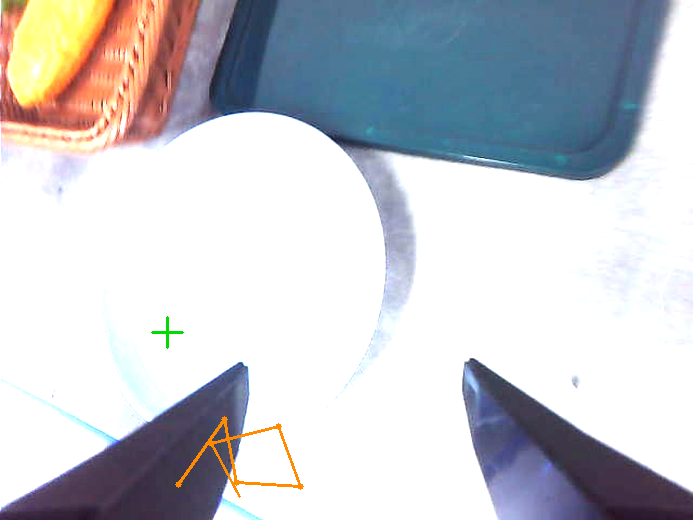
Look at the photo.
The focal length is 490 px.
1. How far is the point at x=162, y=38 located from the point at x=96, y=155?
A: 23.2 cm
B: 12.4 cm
B
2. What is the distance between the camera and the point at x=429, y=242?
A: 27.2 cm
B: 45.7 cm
A
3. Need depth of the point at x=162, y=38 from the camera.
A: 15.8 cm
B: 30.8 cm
B
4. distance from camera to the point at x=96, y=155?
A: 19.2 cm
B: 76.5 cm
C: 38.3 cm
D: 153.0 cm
C
